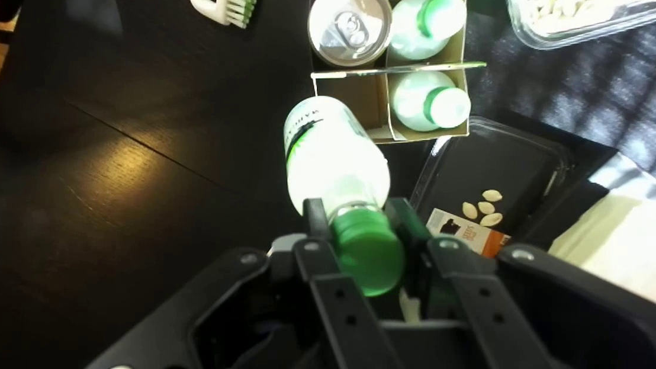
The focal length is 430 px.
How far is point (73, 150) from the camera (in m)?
0.50
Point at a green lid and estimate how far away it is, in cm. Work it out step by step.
Location: (367, 244)
Opposite edges: (348, 211), (388, 291)
Size in the image = √((388 - 348)² + (291 - 211)²) = 89 px
Actual size ≈ 3.0 cm
Depth = focal length × actual size / size in the image = 430 × 3.0 / 89 = 14.5 cm
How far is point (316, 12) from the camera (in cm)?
28.5
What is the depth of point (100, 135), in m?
0.49
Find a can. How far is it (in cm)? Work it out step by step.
Location: (351, 12)
Opposite edges: (308, 23), (391, 23)
Size in the image = 391 - 308 = 83 px
Actual size ≈ 5.4 cm
Depth = focal length × actual size / size in the image = 430 × 5.4 / 83 = 28.0 cm
